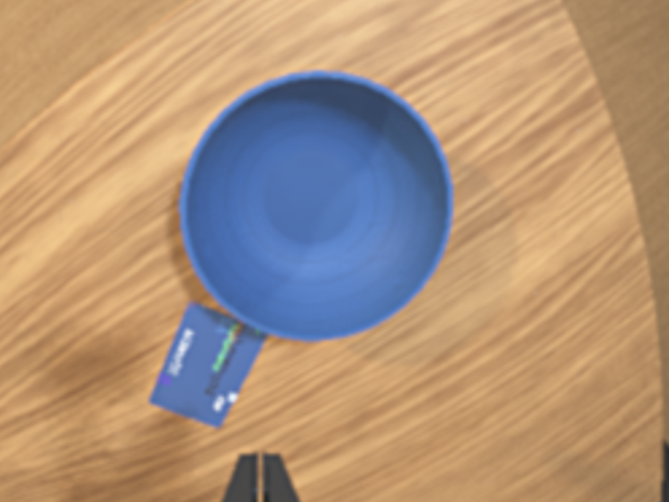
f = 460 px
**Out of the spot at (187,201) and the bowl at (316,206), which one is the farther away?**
That would be the bowl at (316,206).

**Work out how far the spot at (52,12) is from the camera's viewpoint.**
It's roughly 88.7 cm from the lens.

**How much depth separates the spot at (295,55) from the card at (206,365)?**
4.6 cm, approximately.

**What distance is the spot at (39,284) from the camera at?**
I'd say 24.8 cm.

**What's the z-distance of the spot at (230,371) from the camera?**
Estimated at 28.8 cm.

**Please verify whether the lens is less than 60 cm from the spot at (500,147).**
Yes

